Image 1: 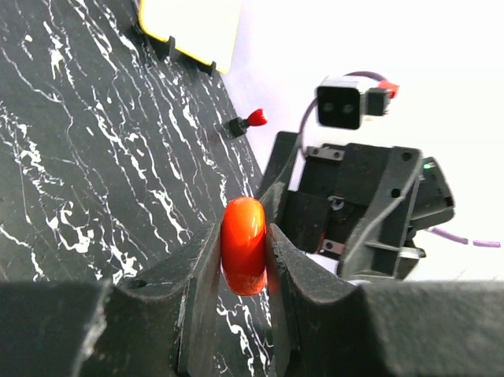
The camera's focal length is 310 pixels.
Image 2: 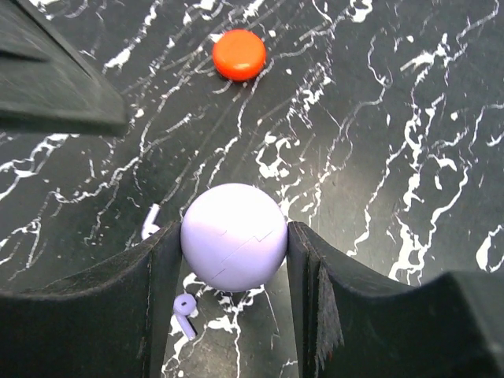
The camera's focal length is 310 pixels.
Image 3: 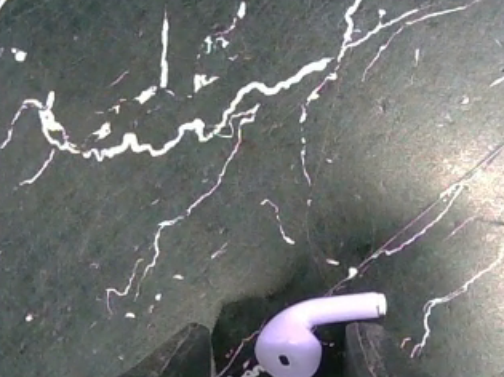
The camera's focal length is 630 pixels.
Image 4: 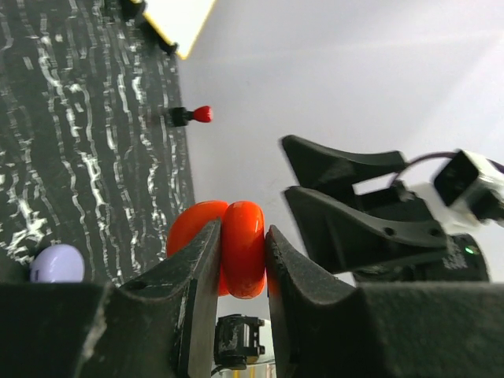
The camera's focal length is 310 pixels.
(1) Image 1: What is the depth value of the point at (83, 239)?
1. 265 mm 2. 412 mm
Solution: 1
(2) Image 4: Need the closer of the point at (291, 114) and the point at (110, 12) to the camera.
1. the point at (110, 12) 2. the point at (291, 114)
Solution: 1
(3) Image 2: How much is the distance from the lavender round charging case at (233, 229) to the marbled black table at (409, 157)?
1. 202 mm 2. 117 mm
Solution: 1
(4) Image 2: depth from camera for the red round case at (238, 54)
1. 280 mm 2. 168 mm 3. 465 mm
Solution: 1
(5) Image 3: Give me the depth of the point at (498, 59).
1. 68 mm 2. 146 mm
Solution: 2
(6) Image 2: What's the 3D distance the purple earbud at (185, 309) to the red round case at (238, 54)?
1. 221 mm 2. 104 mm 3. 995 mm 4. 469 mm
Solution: 1
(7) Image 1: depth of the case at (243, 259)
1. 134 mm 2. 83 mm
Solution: 1
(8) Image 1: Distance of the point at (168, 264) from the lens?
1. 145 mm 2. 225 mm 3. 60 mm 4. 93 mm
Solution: 4
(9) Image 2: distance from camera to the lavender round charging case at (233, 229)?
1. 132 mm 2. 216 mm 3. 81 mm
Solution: 1
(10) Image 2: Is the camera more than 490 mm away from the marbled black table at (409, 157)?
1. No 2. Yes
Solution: 1
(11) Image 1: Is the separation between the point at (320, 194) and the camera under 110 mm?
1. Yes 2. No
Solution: 2
